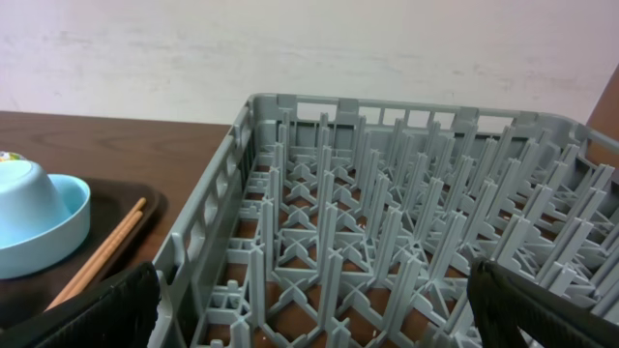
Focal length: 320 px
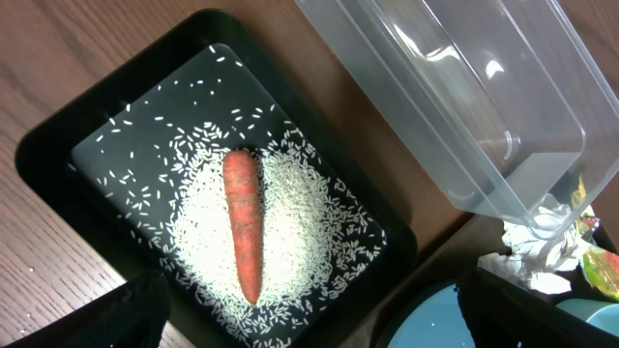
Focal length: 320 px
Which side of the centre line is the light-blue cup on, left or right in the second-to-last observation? left
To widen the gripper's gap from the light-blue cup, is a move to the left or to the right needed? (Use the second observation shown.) left
